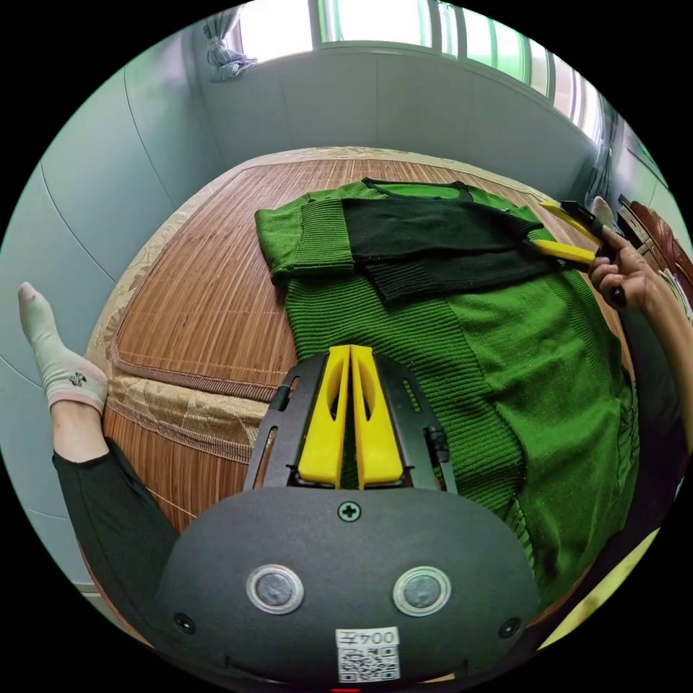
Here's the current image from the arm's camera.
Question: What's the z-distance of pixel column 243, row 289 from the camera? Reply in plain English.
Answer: I'd say 22.4 cm.

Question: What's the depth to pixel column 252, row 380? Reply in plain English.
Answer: That's 17.5 cm.

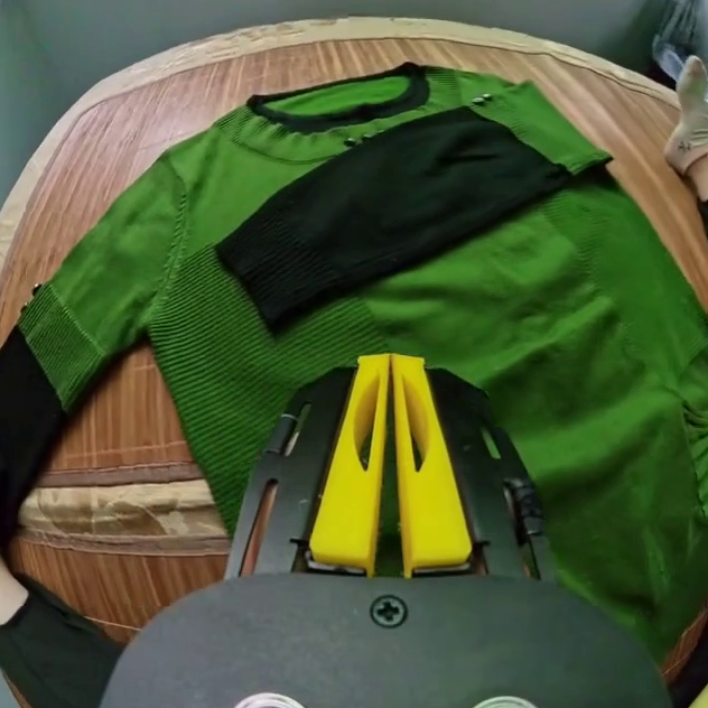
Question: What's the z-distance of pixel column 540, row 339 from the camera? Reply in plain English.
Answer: I'd say 22.3 cm.

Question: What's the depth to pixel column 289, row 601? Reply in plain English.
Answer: That's 4.5 cm.

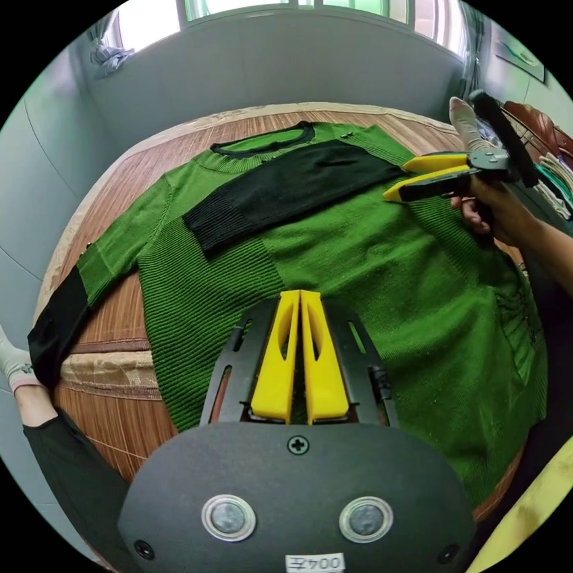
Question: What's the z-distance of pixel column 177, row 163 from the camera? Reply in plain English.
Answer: I'd say 37.2 cm.

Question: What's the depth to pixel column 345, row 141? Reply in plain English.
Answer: That's 34.0 cm.

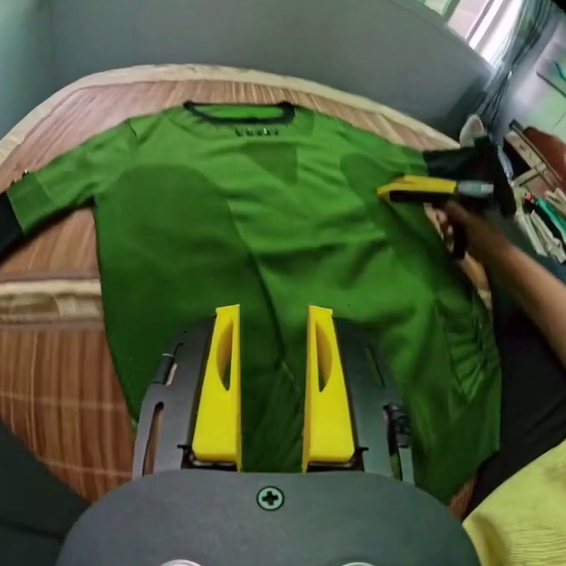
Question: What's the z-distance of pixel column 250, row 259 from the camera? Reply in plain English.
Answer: I'd say 25.7 cm.

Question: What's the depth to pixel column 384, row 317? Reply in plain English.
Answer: That's 25.5 cm.

